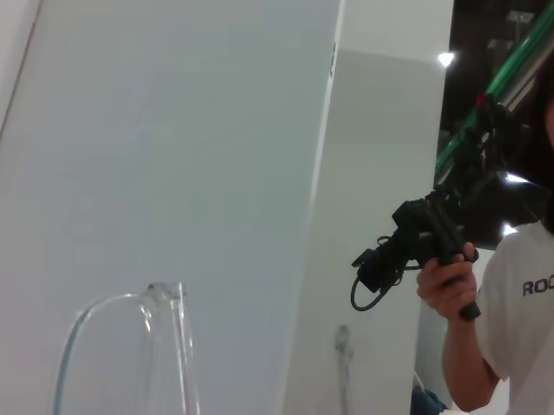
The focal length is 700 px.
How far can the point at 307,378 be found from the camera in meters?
1.839

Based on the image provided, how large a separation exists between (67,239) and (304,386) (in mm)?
1138

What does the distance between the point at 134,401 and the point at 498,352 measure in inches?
28.07

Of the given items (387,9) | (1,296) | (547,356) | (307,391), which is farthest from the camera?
(387,9)

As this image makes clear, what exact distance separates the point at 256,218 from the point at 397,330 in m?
1.135

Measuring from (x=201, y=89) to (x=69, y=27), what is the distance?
0.619 feet

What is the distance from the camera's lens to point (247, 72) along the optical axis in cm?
88.7

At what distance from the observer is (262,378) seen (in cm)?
79.7

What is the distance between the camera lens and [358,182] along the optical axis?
1981mm

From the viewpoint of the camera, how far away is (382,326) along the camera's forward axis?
1.880 meters

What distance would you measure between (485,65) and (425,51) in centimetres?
374.8

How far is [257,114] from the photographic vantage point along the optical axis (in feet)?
2.869

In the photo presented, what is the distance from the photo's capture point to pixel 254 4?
2.988 feet

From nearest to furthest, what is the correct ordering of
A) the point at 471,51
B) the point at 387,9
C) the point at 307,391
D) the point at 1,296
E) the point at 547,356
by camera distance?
1. the point at 1,296
2. the point at 547,356
3. the point at 307,391
4. the point at 387,9
5. the point at 471,51

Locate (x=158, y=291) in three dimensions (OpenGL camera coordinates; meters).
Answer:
(-0.137, -0.097, -0.815)

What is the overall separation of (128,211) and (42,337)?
171 mm

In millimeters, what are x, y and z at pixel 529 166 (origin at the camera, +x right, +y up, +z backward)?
(449, 74, -1275)

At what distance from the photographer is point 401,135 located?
2.022 m

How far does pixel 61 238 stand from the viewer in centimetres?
82.5

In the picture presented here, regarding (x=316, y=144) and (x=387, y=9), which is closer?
(x=316, y=144)

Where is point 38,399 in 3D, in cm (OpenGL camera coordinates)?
(-26.2, -21.1, -78.1)

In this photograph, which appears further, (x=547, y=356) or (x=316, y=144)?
(x=547, y=356)

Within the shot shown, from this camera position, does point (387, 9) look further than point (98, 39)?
Yes
